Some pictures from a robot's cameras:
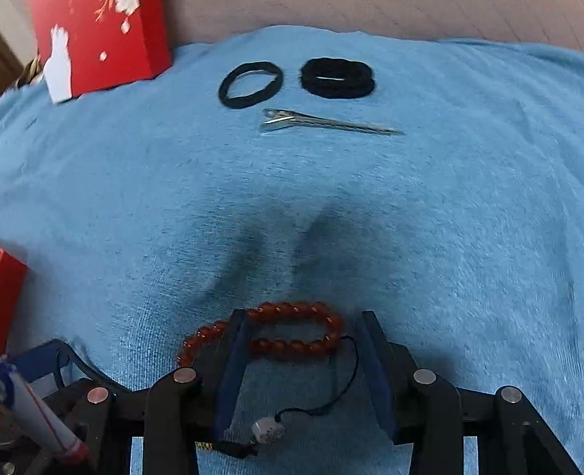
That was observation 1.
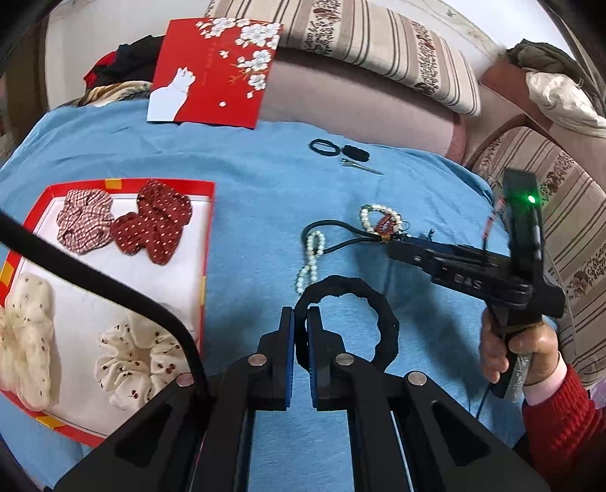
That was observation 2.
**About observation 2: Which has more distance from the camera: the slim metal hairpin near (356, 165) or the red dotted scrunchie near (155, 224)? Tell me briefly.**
The slim metal hairpin is further away.

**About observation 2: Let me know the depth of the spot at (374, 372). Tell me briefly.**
Looks like 6.9 centimetres.

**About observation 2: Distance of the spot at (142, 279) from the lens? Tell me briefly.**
Estimated at 17.2 centimetres.

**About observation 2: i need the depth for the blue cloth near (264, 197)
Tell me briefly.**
27.7 centimetres, roughly.

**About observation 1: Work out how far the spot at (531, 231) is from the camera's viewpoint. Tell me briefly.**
Its depth is about 11.2 centimetres.

